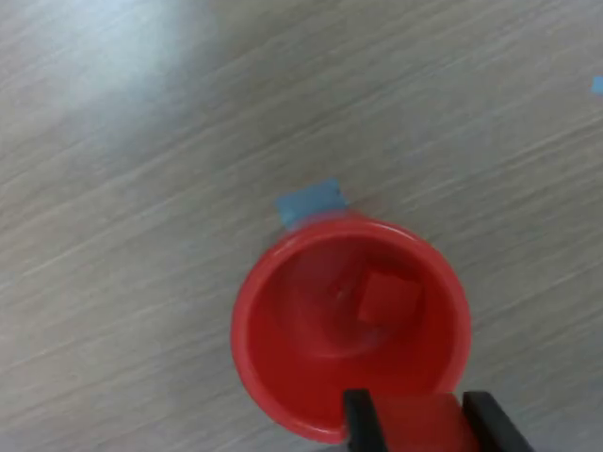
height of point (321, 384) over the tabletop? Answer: It's 3.7 cm up.
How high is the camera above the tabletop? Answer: It's 28.8 cm up.
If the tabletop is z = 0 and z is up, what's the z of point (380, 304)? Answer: Its height is 3.5 cm.
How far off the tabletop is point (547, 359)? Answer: Its height is 0.0 cm.
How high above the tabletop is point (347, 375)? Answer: Its height is 2.5 cm.
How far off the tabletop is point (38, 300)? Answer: Its height is 0.0 cm.
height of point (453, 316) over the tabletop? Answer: It's 7.3 cm up.
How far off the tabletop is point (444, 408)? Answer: It's 14.5 cm up.
